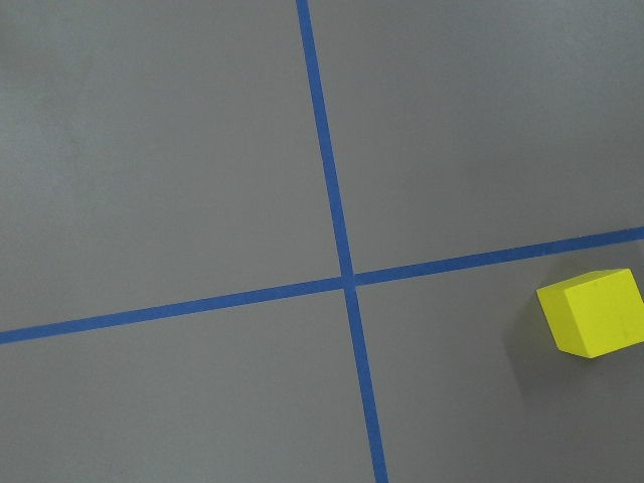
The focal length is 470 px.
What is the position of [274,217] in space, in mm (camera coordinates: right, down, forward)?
(-40, -22, 392)

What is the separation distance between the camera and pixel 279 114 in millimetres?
400

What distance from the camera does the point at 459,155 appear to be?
1.280 feet

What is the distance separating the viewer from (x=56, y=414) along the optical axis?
1.266 feet

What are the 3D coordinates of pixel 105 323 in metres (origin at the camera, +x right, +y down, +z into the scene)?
(-0.181, 0.067, 0.390)

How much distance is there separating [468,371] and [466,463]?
7.1 centimetres

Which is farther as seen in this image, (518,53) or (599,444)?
(518,53)

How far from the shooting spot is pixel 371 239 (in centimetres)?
38.7

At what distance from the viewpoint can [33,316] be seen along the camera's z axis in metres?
0.39

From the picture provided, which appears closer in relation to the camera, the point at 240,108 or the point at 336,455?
the point at 336,455

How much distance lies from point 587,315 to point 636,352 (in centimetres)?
8.3

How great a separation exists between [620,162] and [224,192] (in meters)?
0.33

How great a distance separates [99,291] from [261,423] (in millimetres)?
174

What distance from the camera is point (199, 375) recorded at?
384 millimetres

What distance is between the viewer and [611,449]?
365 mm

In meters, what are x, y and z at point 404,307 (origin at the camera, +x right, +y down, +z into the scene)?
(0.067, 0.052, 0.382)

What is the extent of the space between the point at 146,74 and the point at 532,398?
0.42 metres

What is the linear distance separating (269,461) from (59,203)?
0.916 feet

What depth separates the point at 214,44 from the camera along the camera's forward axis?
407 mm

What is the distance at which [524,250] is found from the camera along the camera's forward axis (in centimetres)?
38.2
